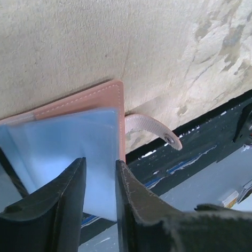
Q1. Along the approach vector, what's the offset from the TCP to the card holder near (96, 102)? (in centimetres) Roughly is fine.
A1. 3 centimetres

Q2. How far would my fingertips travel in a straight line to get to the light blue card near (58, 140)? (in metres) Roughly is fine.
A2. 0.03 metres

